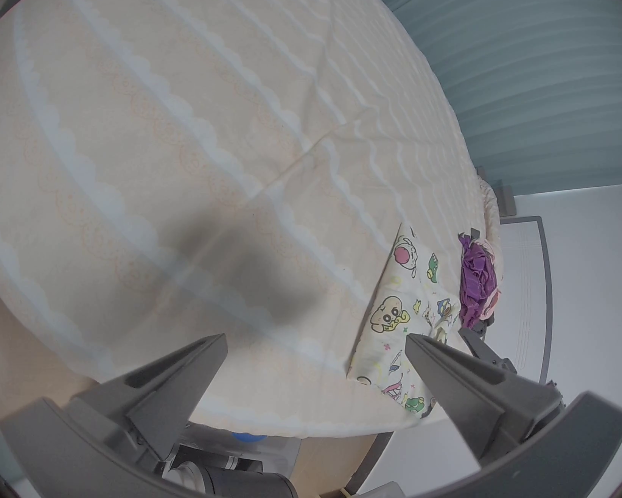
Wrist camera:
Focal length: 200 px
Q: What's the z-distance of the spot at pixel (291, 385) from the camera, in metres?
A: 0.151 metres.
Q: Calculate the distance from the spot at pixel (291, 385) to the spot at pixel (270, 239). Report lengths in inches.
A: 5.0 inches.
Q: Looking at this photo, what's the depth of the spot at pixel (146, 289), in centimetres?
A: 9.5 centimetres.
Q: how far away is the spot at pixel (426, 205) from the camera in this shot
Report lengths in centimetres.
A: 34.4 centimetres.
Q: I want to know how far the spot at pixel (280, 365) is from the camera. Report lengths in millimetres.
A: 146 millimetres.
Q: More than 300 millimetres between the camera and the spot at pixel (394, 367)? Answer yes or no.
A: No.
